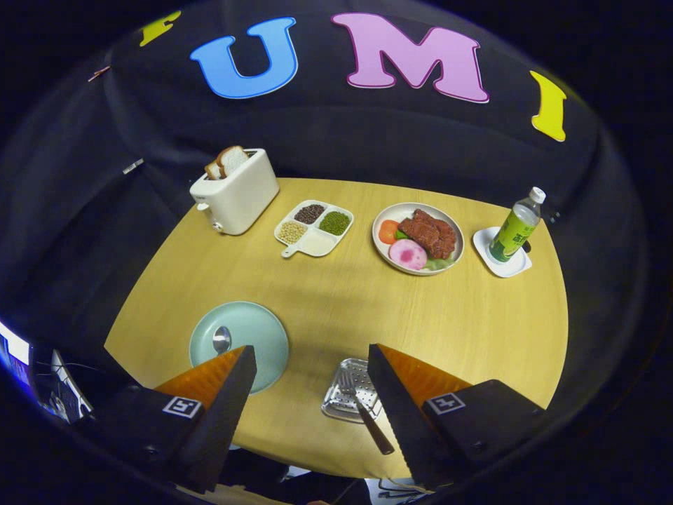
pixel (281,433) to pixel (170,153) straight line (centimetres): 115
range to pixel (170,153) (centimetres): 72
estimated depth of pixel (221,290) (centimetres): 44
